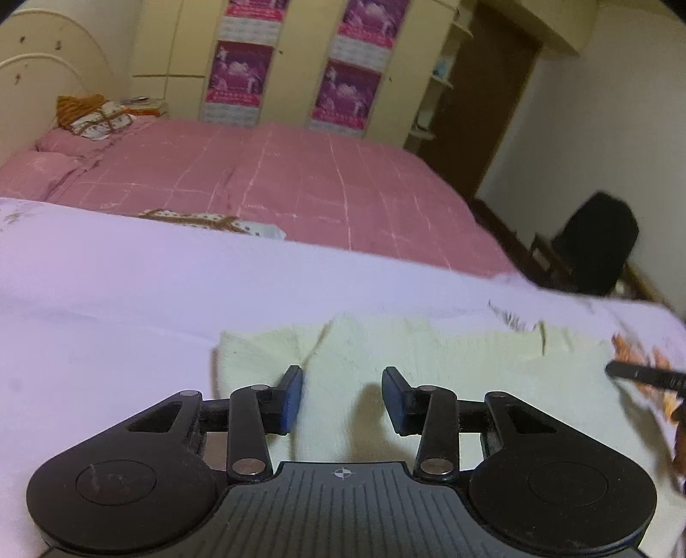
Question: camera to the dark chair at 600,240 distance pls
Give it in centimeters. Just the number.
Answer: 167.6

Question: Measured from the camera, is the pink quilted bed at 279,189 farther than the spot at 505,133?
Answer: no

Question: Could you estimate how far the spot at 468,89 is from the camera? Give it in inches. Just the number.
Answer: 91.8

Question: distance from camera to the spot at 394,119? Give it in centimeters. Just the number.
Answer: 207.1

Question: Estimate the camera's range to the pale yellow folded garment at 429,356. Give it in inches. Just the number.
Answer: 6.9

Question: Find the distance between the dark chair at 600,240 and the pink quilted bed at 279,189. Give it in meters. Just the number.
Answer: 2.148

